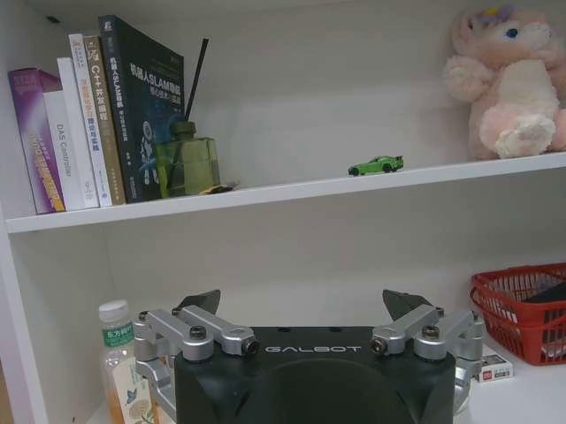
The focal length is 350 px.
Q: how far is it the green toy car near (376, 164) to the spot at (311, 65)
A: 27.3 cm
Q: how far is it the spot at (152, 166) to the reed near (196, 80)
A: 15.7 cm
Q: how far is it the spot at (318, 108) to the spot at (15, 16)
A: 49.9 cm
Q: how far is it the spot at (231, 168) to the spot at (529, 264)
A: 64.2 cm
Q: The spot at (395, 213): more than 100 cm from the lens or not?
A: no
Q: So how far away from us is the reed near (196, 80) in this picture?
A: 56.2 cm
